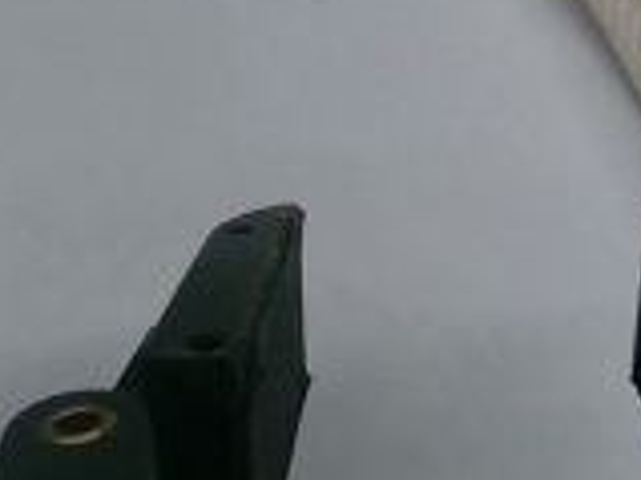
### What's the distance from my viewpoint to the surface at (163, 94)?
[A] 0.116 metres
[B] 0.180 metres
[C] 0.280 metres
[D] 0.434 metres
B

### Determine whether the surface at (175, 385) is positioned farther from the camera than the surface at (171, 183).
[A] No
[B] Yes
A

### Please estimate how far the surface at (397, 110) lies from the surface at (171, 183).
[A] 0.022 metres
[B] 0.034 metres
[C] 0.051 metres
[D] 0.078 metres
C

